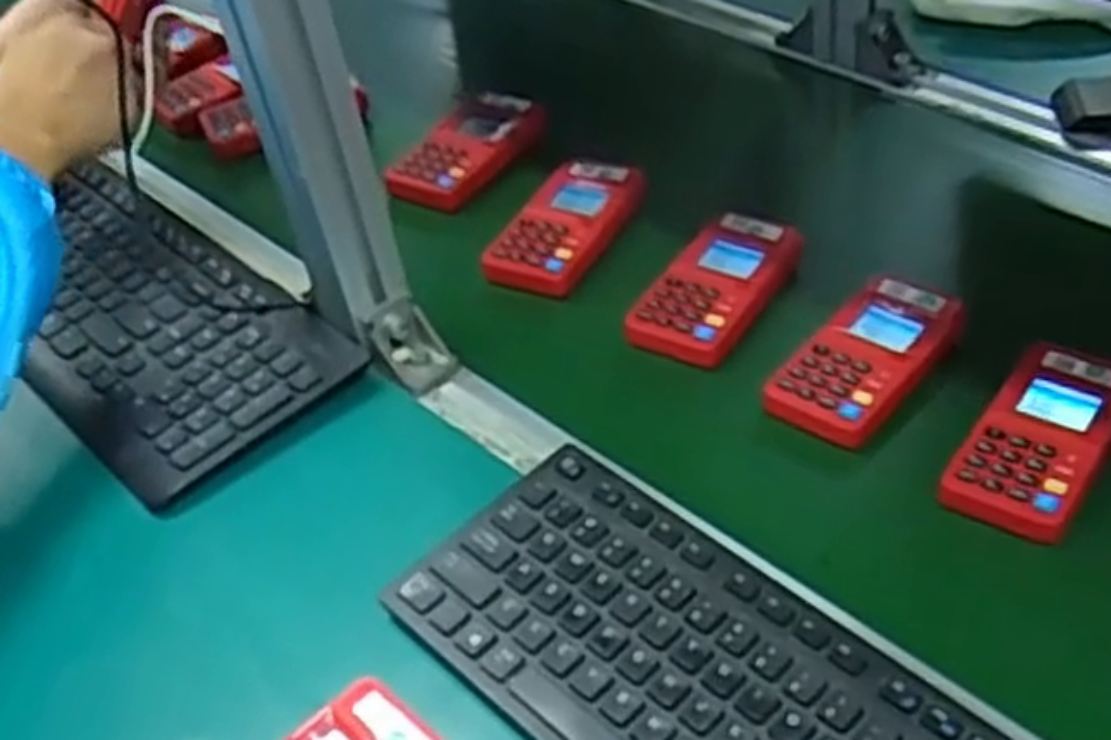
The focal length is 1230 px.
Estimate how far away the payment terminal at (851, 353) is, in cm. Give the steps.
Opposite edges: (799, 428), (936, 291)
True size ~ 10.7 cm
Size in the image = sqrt((936 - 799)**2 + (428 - 291)**2) = 194 px
Distance from the camera = focal length * true size / size in the image = 1230 * 10.7 / 194 = 67.8 cm
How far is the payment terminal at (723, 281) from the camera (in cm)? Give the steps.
Opposite edges: (770, 220), (662, 355)
True size ~ 10.5 cm
Size in the image = sqrt((770 - 662)**2 + (355 - 220)**2) = 173 px
Distance from the camera = focal length * true size / size in the image = 1230 * 10.5 / 173 = 74.7 cm
